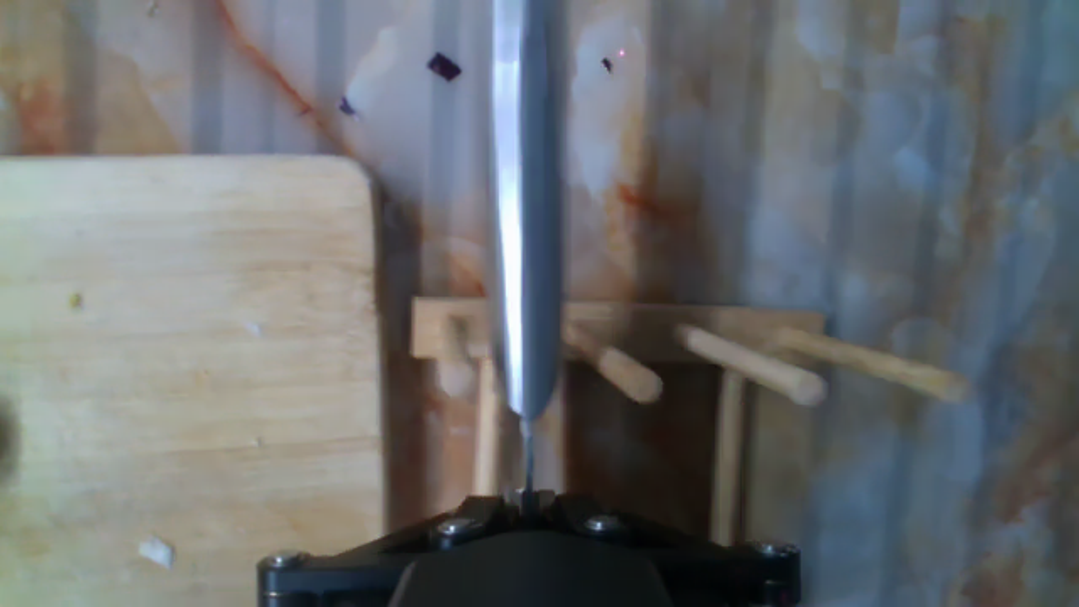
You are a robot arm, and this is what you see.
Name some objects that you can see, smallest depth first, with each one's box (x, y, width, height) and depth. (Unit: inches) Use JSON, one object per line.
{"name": "wooden cutting board", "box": [0, 157, 383, 448], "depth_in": 9.9}
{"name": "white food crumb", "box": [138, 536, 37, 34], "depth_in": 10.1}
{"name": "dark vegetable scrap", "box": [428, 52, 34, 29], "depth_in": 10.8}
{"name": "wooden peg rack", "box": [411, 298, 558, 247], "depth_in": 11.8}

